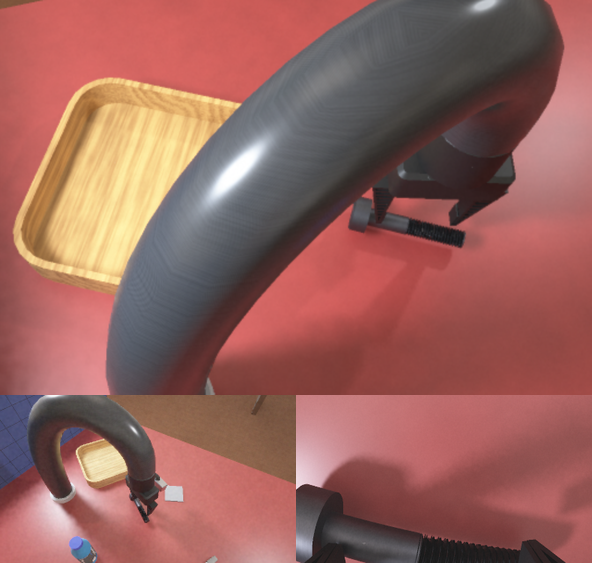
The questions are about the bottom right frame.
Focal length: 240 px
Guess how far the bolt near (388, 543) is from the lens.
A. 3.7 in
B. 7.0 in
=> A
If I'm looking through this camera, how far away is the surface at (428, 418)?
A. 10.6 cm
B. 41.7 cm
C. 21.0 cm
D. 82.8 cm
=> A
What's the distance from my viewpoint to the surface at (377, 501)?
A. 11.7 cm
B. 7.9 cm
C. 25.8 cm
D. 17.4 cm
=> A
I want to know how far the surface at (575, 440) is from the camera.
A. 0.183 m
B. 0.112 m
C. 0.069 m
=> B
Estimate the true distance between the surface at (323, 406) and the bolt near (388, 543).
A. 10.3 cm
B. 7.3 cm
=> B
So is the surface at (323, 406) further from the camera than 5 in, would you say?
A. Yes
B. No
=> B
